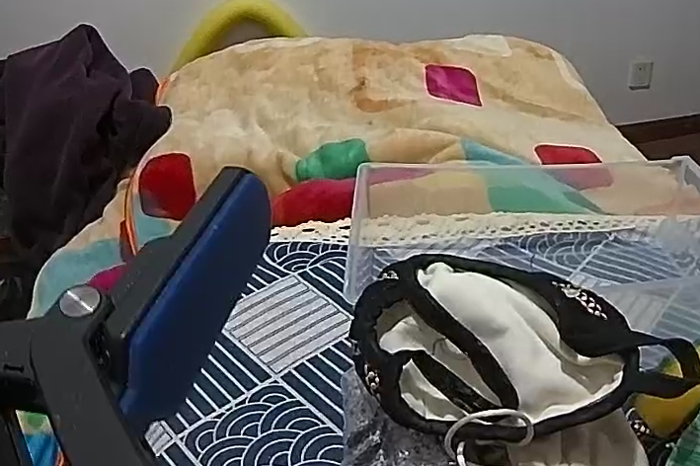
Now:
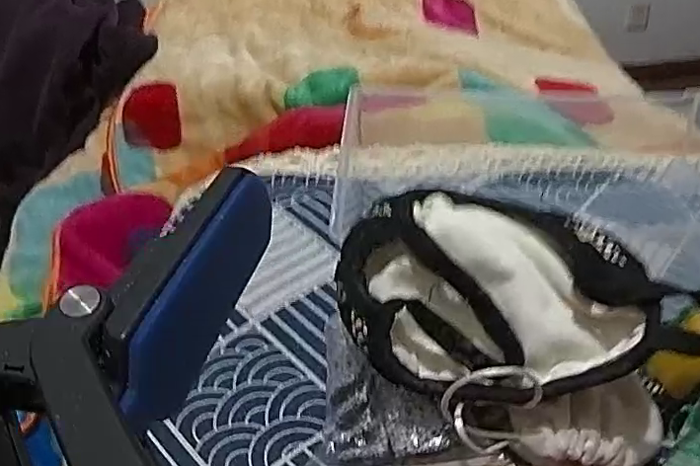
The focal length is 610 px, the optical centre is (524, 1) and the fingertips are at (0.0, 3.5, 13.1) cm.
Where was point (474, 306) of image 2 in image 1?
[472, 358]
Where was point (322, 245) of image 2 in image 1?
[337, 308]
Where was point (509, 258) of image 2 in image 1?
[504, 315]
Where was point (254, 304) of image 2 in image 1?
[275, 361]
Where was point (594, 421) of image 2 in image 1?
[584, 456]
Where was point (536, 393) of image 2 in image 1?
[529, 432]
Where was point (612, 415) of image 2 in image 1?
[600, 451]
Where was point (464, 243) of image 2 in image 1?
[463, 303]
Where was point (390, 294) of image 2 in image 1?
[398, 347]
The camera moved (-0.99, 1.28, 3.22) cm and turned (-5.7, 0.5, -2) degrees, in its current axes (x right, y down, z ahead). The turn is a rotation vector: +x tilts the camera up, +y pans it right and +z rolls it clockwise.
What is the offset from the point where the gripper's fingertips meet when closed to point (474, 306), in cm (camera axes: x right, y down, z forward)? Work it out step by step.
In image 1: (472, 358)
Lens distortion: too large to triangulate
Depth by eye ~ 21.2 cm
Right of the camera ~ -1.9 cm
Down from the camera ~ 11.7 cm
Offset = (right, down, depth) - fingertips = (-1.9, 11.7, 21.2) - (0.0, 3.5, 13.1) = (-1.9, 8.2, 8.1) cm
Between the fingers? no
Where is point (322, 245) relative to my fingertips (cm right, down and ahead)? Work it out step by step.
In image 1: (337, 308)
Lens distortion: too large to triangulate
Depth by eye ~ 32.6 cm
Right of the camera ~ -12.0 cm
Down from the camera ~ 14.4 cm
Offset = (right, down, depth) - fingertips = (-12.0, 14.4, 32.6) - (0.0, 3.5, 13.1) = (-12.0, 10.9, 19.5) cm
Between the fingers? no
